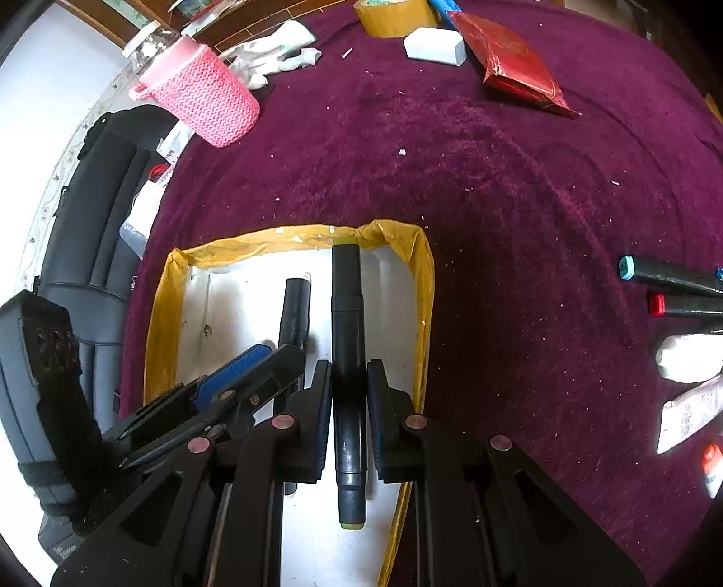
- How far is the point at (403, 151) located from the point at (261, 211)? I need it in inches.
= 4.8
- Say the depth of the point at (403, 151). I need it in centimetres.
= 18.1
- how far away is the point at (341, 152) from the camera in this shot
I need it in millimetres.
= 202
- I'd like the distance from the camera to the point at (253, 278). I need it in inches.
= 7.4
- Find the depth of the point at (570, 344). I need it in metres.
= 0.115
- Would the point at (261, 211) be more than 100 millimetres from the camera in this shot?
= yes
